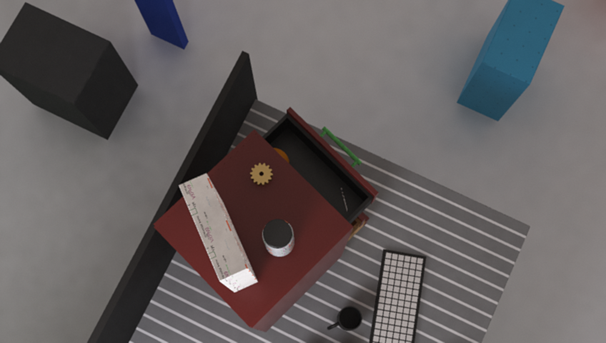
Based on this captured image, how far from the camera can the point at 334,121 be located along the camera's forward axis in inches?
123.85

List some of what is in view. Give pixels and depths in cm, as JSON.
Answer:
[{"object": "box", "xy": [218, 234], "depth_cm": 139.9}, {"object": "mug", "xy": [348, 319], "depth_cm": 224.6}]

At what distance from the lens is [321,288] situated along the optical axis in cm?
227.0

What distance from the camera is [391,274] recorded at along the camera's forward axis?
2.262 metres

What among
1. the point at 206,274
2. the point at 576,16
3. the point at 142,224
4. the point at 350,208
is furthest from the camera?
the point at 576,16

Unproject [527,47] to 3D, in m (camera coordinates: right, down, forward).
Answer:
(0.802, -0.444, 2.720)

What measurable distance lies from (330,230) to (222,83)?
1.612 metres

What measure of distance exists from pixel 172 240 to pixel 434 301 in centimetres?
91.2

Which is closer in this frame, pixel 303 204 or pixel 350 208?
pixel 303 204

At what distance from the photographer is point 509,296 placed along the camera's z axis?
298.6cm

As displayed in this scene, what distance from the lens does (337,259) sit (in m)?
2.258

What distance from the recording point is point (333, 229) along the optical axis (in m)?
1.705

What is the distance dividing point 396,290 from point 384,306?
0.060m

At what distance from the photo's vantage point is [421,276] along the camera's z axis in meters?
2.263

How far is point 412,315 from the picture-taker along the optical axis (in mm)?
2238

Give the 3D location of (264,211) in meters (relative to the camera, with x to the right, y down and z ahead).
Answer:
(-0.088, 0.091, 1.714)

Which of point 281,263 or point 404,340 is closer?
point 281,263

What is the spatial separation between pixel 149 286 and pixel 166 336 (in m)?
0.180
